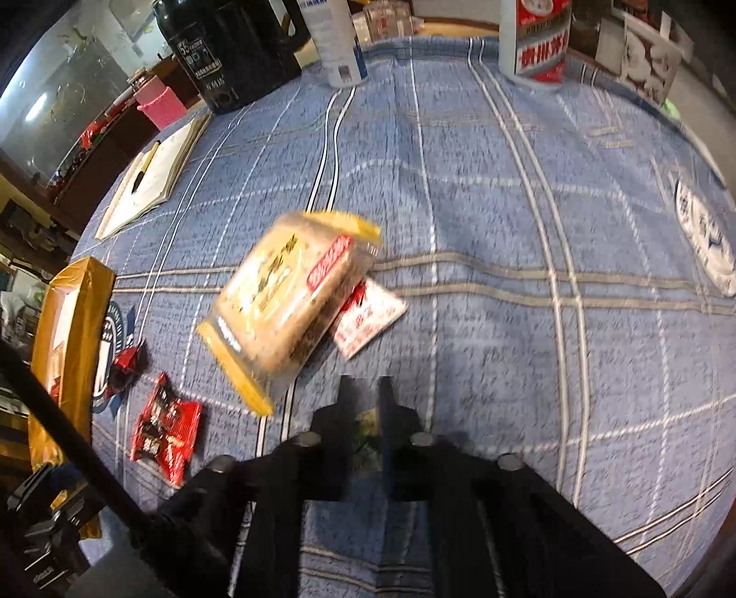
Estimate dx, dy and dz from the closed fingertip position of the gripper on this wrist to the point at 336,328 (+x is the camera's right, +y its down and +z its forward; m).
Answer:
(-0.015, -0.028, 0.004)

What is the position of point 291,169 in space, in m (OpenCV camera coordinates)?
(-0.058, -0.112, 0.198)

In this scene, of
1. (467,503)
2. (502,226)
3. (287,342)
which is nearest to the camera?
(467,503)

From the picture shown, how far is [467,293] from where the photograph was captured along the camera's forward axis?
125 millimetres

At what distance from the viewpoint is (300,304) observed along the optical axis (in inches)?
4.63

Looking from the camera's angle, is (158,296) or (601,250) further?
(158,296)

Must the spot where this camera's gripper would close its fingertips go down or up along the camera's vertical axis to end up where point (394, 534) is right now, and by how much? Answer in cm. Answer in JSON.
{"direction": "down", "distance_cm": 6.8}

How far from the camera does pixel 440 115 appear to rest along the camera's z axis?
0.618 ft

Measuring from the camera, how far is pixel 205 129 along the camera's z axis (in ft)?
0.940

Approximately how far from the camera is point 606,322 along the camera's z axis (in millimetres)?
111

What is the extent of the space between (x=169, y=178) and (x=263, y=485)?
327mm

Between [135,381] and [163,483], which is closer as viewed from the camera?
[163,483]

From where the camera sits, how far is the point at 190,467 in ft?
0.436

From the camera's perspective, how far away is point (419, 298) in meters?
0.134

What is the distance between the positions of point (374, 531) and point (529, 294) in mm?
140

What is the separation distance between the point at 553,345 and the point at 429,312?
0.065 meters

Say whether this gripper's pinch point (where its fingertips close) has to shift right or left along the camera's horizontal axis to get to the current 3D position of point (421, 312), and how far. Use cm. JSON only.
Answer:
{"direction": "right", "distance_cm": 2.6}

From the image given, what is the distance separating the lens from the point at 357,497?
0.112m

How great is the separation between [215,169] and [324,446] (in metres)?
0.275

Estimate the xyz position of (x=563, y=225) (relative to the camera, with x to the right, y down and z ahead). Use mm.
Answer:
(120, -52, 135)

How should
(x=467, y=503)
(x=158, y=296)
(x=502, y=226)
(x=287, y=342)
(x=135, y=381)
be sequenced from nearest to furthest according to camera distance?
(x=467, y=503), (x=287, y=342), (x=502, y=226), (x=135, y=381), (x=158, y=296)

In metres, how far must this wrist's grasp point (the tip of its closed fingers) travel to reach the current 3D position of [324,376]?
0.023

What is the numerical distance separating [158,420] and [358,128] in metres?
0.257

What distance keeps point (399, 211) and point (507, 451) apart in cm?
13.1

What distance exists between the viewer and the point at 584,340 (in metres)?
0.112

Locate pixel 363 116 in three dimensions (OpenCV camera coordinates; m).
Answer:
(-0.001, -0.168, 0.203)

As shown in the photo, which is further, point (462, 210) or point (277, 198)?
point (277, 198)
